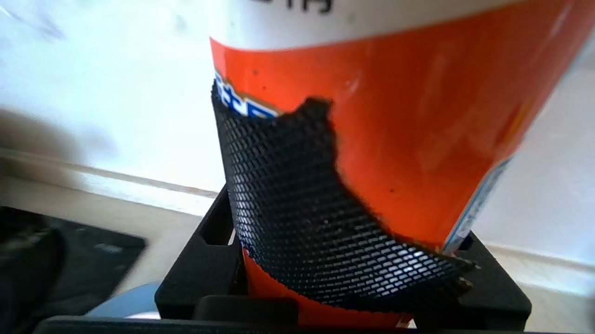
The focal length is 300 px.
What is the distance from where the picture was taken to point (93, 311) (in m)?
0.286

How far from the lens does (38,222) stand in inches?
14.33

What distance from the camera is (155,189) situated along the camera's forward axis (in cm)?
39.3

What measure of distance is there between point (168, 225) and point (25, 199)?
19.4 cm

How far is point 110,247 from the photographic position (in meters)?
0.345

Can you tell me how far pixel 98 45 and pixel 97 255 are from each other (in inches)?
8.78

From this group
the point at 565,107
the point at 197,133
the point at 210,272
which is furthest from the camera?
the point at 197,133

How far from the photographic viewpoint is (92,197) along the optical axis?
0.406 m

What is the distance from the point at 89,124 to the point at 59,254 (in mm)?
149

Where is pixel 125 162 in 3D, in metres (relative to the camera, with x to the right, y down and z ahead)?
(-0.219, -0.010, 0.380)

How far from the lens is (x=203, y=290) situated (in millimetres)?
74

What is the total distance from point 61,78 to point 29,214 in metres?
0.189

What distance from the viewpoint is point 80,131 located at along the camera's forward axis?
353mm

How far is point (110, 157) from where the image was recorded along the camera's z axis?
1.241ft

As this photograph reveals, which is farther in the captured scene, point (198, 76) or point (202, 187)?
point (202, 187)

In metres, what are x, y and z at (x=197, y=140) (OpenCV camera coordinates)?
(-0.111, -0.032, 0.332)

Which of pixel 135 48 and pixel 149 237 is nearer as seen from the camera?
pixel 135 48
